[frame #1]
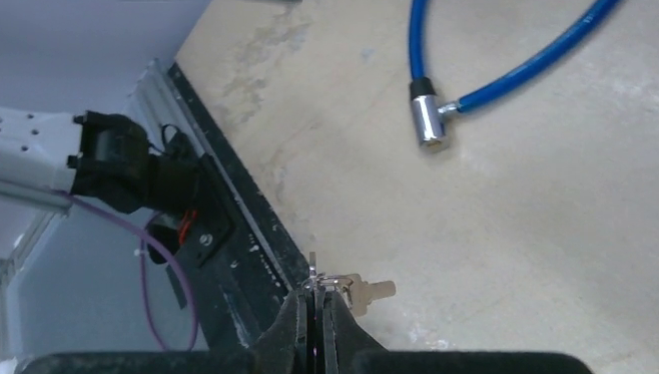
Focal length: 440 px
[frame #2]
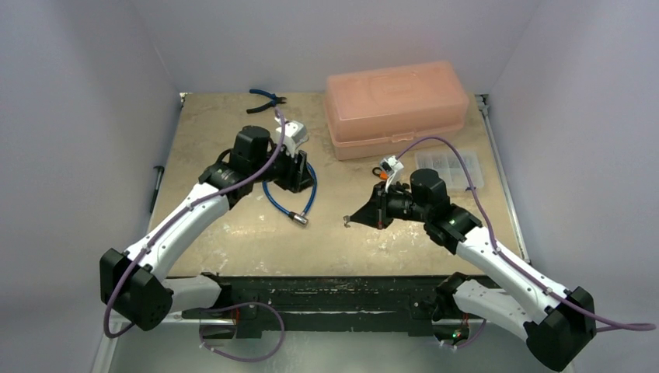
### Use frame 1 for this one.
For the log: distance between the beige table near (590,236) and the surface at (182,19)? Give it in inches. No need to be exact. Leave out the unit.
25

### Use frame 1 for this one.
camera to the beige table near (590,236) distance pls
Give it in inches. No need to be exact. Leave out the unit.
11

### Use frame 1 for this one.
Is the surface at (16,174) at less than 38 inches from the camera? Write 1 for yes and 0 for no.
1

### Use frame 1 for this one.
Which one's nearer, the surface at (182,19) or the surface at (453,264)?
surface at (453,264)

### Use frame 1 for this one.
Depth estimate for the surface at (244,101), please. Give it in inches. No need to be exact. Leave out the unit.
21

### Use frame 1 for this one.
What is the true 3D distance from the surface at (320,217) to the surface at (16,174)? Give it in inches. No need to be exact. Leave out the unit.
11

